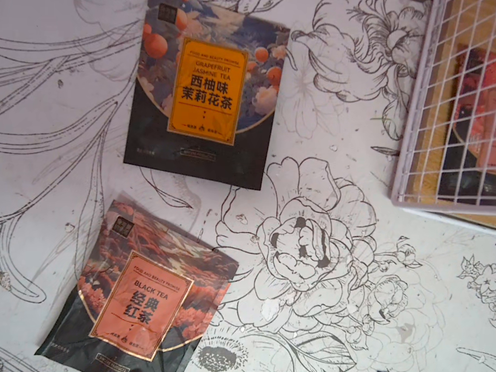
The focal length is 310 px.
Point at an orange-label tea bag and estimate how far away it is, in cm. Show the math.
Position in the image: (149, 294)
Opposite edges: (120, 349), (162, 267)
Apparent size = sqrt((162 - 120)**2 + (349 - 267)**2) = 92 px
Actual size ~ 5.0 cm
Depth = focal length * actual size / apparent size = 310 * 5.0 / 92 = 16.8 cm
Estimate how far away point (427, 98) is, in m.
0.194
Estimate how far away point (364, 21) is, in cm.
19.4
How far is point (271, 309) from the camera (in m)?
0.194
